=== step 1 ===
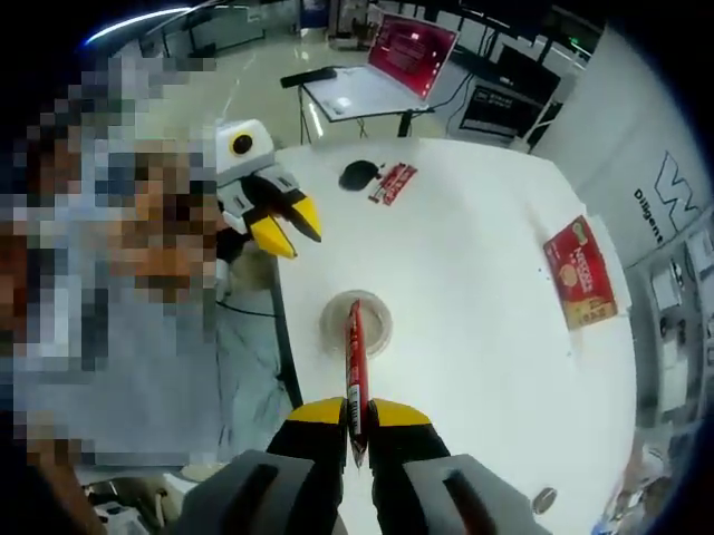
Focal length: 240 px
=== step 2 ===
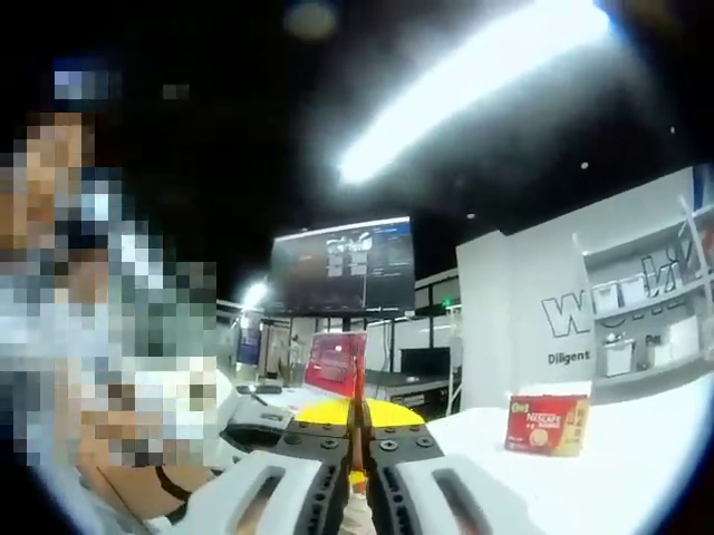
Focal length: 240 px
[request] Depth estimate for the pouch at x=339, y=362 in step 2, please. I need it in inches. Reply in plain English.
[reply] About 31.5 inches.
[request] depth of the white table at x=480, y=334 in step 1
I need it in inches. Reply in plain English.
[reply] About 15.7 inches.
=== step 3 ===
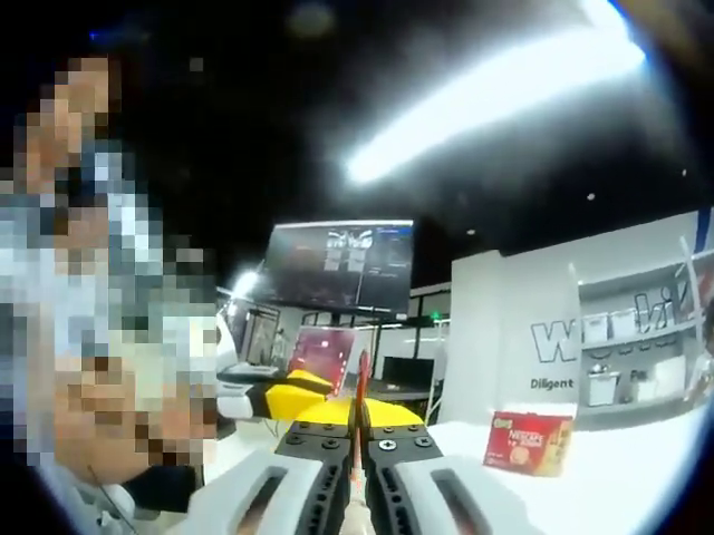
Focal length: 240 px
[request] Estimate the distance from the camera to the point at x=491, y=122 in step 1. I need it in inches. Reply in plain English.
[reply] Roughly 61.5 inches from the viewpoint.
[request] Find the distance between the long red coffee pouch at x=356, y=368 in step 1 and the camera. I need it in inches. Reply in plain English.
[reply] Estimated at 5.2 inches.
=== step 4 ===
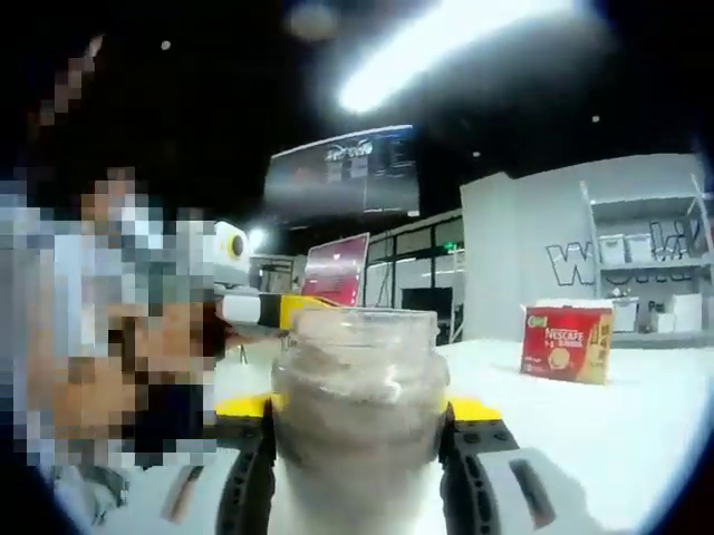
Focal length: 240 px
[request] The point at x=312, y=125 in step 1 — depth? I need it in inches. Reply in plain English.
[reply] Depth: 61.5 inches.
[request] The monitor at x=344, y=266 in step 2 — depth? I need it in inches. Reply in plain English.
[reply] Approximately 33.2 inches.
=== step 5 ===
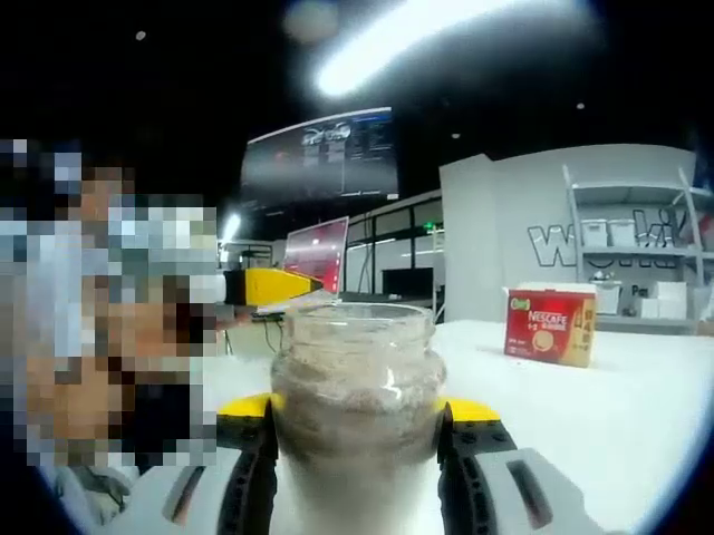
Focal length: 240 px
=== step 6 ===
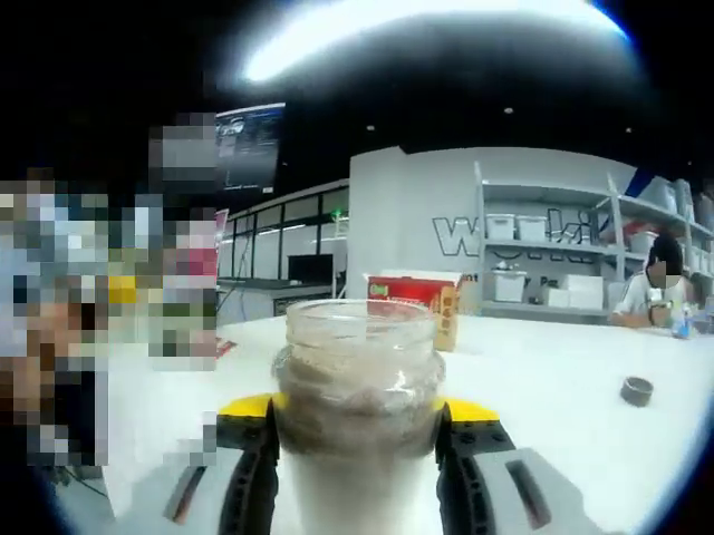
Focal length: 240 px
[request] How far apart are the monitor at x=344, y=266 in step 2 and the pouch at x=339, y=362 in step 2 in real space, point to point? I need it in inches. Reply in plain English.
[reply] Just about 13.4 inches.
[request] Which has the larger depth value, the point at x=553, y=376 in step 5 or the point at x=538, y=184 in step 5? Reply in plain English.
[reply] The more distant is the point at x=538, y=184 in step 5.
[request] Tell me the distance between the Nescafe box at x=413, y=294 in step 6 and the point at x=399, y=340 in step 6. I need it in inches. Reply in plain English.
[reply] approx 20.0 inches
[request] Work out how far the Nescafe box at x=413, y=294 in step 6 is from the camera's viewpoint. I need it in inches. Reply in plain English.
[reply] Maybe 22.3 inches.
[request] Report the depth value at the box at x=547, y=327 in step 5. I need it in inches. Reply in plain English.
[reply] The depth is 16.4 inches.
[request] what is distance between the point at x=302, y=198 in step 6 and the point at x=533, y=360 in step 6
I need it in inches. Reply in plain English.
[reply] 180.9 inches
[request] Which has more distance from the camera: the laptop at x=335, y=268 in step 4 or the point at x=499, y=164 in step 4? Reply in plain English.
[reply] That would be the point at x=499, y=164 in step 4.
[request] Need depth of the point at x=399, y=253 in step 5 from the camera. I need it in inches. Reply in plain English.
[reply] It's about 169.2 inches away.
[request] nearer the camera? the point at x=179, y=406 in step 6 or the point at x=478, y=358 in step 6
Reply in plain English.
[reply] The point at x=179, y=406 in step 6 is in front.
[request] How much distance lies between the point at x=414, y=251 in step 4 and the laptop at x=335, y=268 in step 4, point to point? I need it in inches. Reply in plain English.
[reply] ~152.8 inches
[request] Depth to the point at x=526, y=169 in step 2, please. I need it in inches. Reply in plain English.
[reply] The camera is 66.6 inches from the point at x=526, y=169 in step 2.
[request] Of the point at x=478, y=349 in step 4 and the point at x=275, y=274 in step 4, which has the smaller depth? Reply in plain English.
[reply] The closer one is the point at x=478, y=349 in step 4.
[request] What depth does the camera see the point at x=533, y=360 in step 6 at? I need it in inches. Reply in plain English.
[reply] Somewhere near 16.2 inches.
